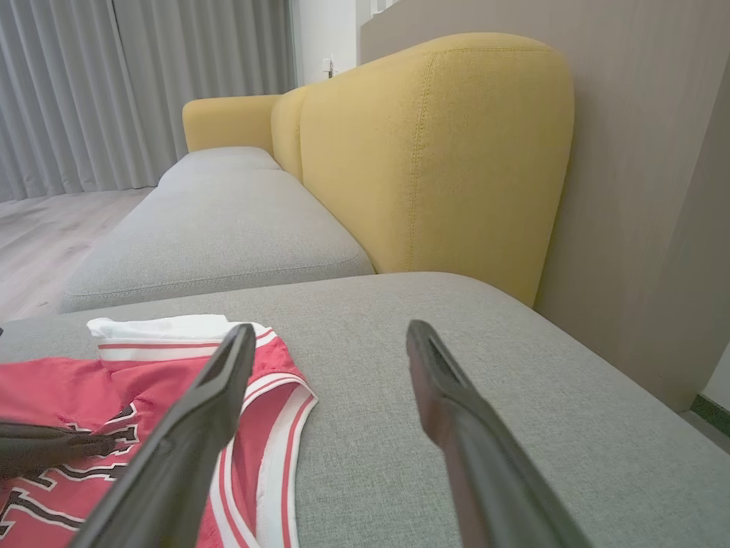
camera depth of the garment at [90, 380] - 0.27 m.
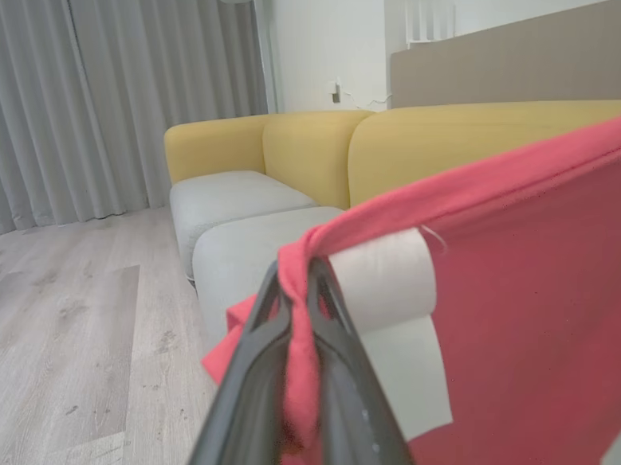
camera depth of the surface at [25, 249] - 2.44 m.
